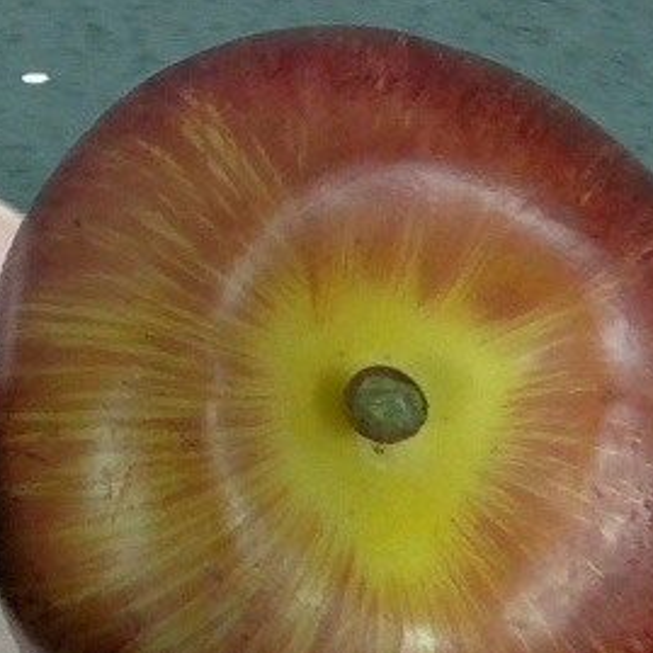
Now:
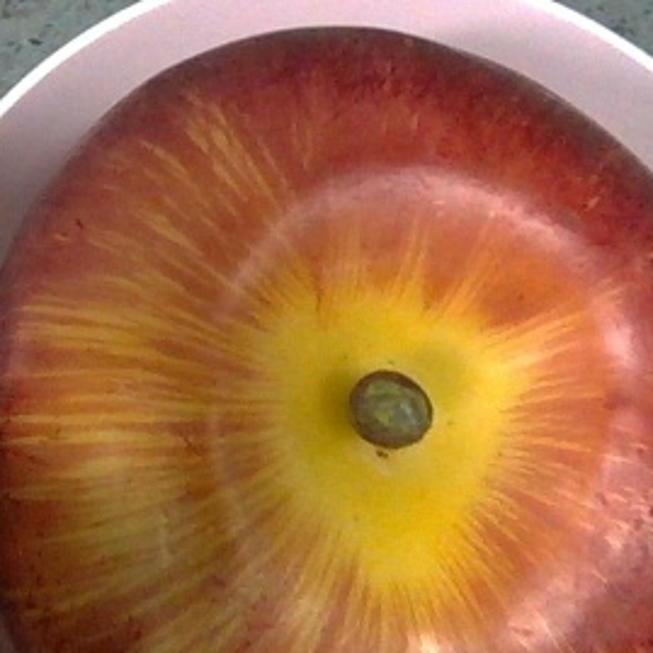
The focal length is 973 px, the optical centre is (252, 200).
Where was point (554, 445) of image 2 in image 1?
moved
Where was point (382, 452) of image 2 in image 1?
moved
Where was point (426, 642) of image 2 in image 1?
moved
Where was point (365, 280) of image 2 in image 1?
moved
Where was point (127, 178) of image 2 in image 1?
moved
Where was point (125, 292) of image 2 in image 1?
moved
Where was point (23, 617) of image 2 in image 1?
on the gripper
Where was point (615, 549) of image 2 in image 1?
moved
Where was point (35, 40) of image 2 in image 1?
hidden
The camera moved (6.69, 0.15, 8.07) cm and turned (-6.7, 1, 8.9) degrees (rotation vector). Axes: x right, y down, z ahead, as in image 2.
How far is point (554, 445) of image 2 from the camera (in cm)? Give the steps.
Match in image 1: it moved, so can't triangulate
Depth ≈ 7.7 cm
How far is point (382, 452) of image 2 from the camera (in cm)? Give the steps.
Match in image 1: it moved, so can't triangulate
Depth ≈ 7.8 cm
